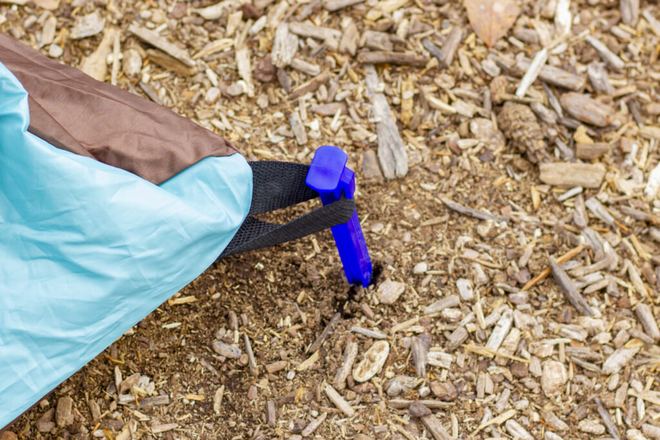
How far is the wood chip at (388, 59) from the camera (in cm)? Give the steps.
Edge pixels: (357, 56), (428, 60)
Real size ~ 5.8 cm
Apparent size = sqrt((428 - 357)**2 + (60 - 56)**2) = 71 px
Focal length ~ 1840 px
Depth = focal length * real size / apparent size = 1840 * 5.8 / 71 = 150.3 cm
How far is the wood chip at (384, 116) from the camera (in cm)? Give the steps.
Edge pixels: (372, 65), (392, 178)
Real size ~ 9.3 cm
Apparent size = sqrt((392 - 372)**2 + (178 - 65)**2) = 115 px
Depth = focal length * real size / apparent size = 1840 * 9.3 / 115 = 148.8 cm
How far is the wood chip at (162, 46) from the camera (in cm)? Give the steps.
Edge pixels: (129, 26), (195, 62)
Real size ~ 6.2 cm
Apparent size = sqrt((195 - 129)**2 + (62 - 26)**2) = 75 px
Depth = focal length * real size / apparent size = 1840 * 6.2 / 75 = 152.1 cm
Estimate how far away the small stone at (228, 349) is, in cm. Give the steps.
Edge pixels: (211, 346), (241, 352)
Real size ~ 2.3 cm
Apparent size = sqrt((241 - 211)**2 + (352 - 346)**2) = 31 px
Depth = focal length * real size / apparent size = 1840 * 2.3 / 31 = 136.5 cm
